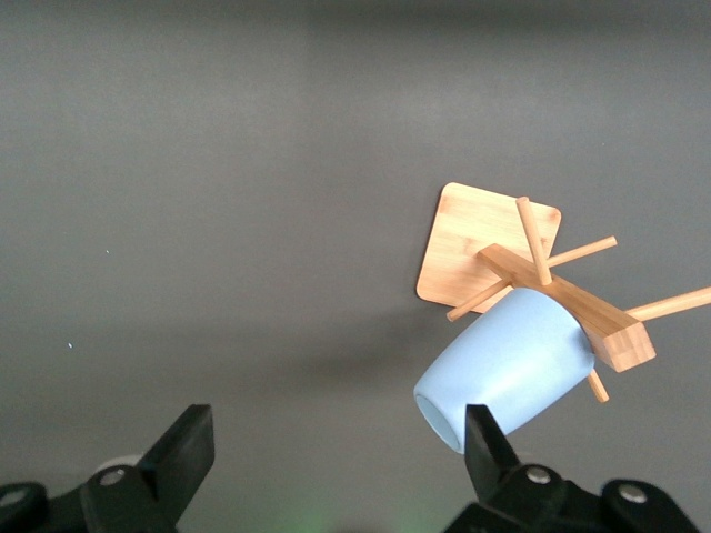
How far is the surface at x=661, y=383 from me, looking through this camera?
61.0 centimetres
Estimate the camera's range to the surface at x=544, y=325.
28.6 centimetres
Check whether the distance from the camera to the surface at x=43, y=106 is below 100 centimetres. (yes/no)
yes
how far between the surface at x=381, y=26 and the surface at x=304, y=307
38.4 centimetres
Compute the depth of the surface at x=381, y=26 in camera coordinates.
54.5 centimetres
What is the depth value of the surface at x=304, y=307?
60.9 centimetres
